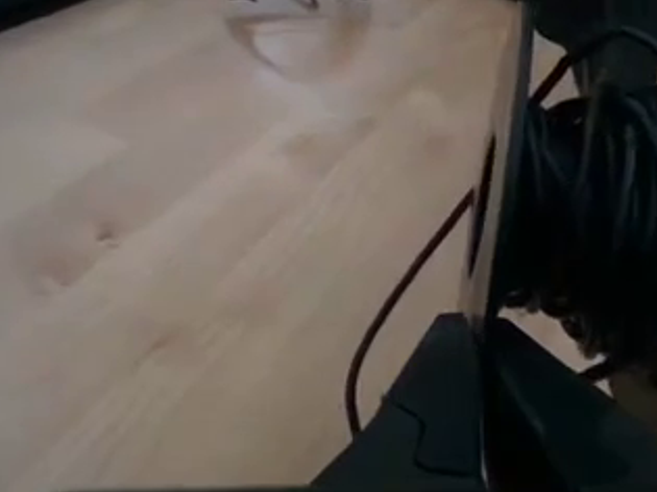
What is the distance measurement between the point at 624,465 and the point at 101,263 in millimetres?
247

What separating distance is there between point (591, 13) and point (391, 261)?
15.7 centimetres

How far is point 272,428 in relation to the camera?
229mm

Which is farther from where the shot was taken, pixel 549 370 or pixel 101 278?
pixel 101 278

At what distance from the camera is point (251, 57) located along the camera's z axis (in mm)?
418

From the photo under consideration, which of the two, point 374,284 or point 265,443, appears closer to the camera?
point 265,443

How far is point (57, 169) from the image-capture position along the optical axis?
31.8cm

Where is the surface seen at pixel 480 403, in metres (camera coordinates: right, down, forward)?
(0.017, 0.018, 0.075)

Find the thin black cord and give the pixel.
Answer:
(637, 207)

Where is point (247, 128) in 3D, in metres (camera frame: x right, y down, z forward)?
(-0.041, -0.062, 0.361)

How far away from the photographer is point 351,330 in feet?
0.86

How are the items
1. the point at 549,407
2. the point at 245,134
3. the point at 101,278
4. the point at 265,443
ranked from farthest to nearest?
the point at 245,134 → the point at 101,278 → the point at 265,443 → the point at 549,407

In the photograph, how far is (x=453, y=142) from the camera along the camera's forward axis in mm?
374

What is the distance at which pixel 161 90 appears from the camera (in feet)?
1.24

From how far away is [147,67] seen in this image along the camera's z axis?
15.51 inches

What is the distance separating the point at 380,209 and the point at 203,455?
0.15 meters

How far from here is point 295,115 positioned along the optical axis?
37.5 cm

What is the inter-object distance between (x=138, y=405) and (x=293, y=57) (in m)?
0.26
